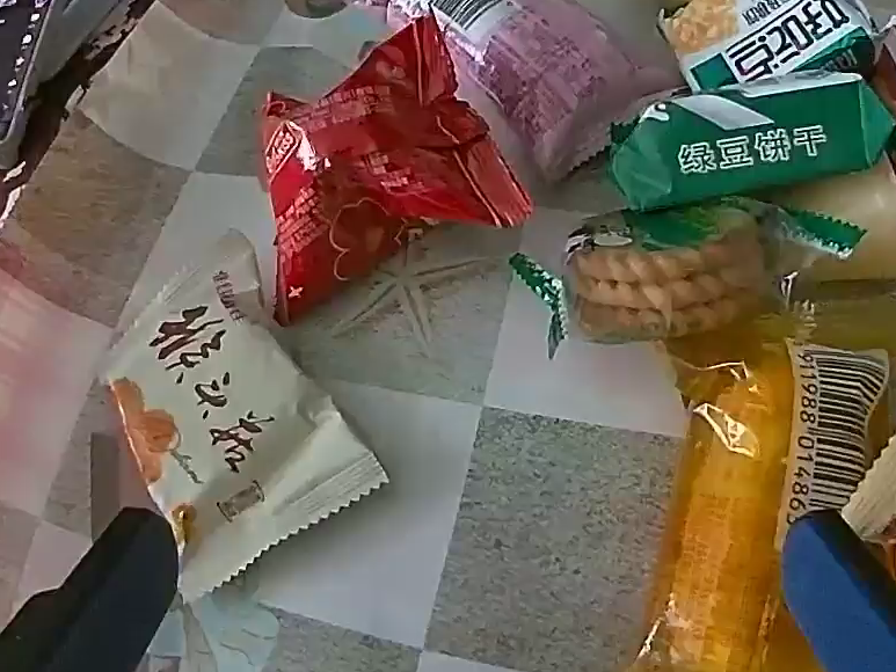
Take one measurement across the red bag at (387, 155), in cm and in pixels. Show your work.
True size ≈ 6.2 cm
Edges: (272, 205), (479, 117)
Size in the image = √((479 − 272)² + (205 − 117)²) = 225 px
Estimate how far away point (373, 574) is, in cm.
17.4
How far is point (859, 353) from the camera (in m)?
0.141
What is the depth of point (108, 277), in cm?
21.9
